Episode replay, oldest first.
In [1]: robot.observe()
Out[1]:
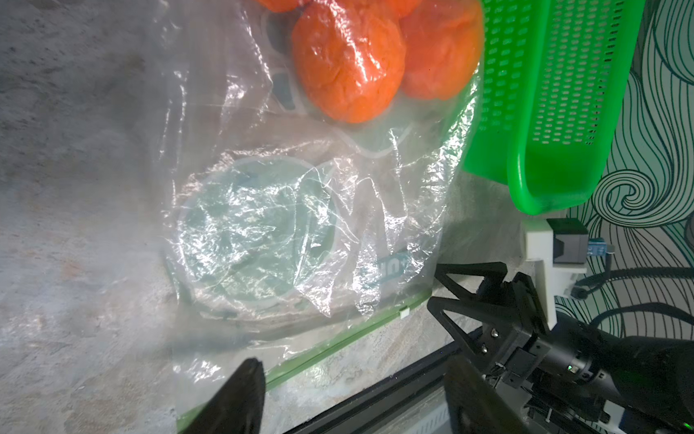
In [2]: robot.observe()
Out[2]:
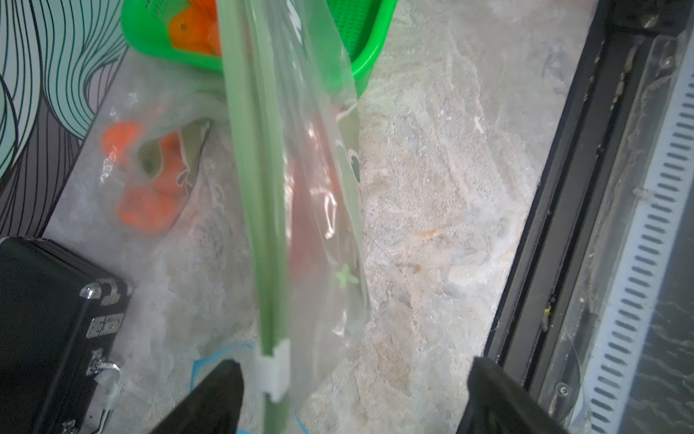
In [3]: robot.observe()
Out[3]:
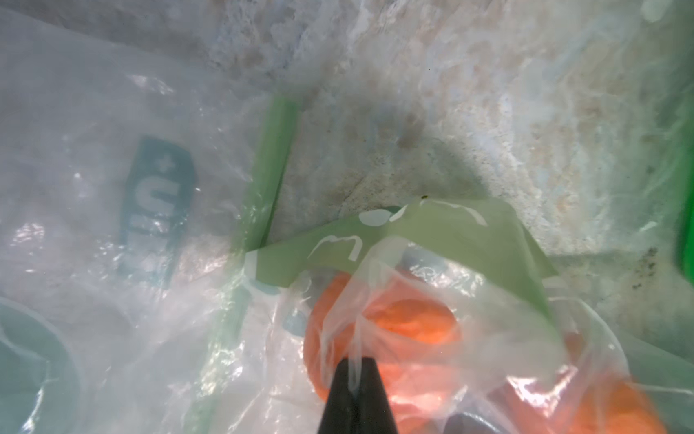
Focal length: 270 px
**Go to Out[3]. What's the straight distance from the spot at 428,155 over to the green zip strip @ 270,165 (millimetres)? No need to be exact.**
80 mm

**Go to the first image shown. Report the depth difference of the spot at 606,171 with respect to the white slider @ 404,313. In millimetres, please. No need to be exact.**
289 mm

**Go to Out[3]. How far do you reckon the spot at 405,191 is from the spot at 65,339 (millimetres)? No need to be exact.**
191 mm

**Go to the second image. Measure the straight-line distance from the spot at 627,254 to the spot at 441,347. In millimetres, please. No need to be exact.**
216 mm

